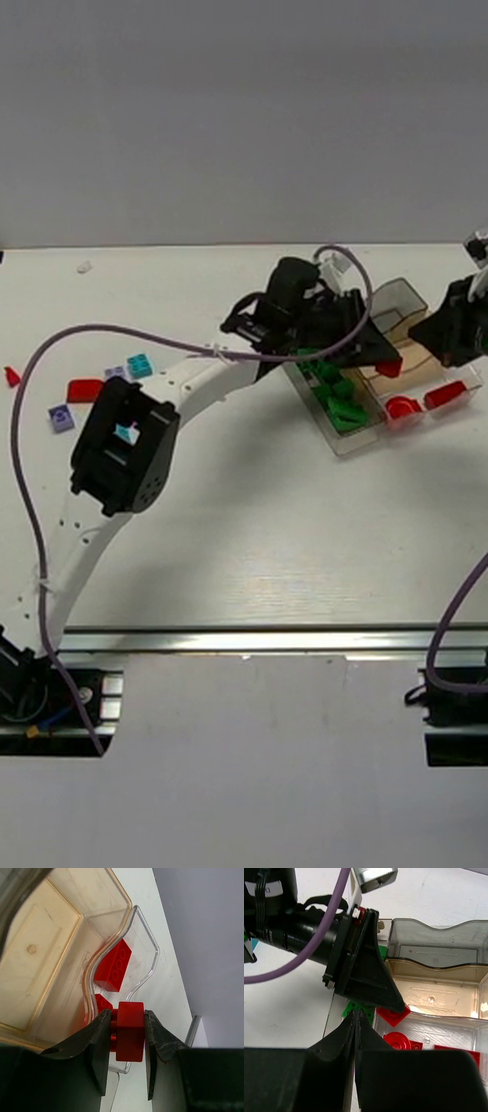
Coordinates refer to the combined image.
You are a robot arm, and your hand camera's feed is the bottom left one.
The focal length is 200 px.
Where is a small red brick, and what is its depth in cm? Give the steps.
Location: (130, 1031)
Opposite edges: (127, 1061), (128, 1001)
Span in the image = √((128 − 127)² + (1061 − 1001)²) = 60 px
Actual span ≈ 4.2 cm
Depth = focal length × actual span ÷ span in the image = 200 × 4.2 ÷ 60 = 14.0 cm
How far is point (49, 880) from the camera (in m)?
0.20
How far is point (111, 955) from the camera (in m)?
0.25
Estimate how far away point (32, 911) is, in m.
0.18
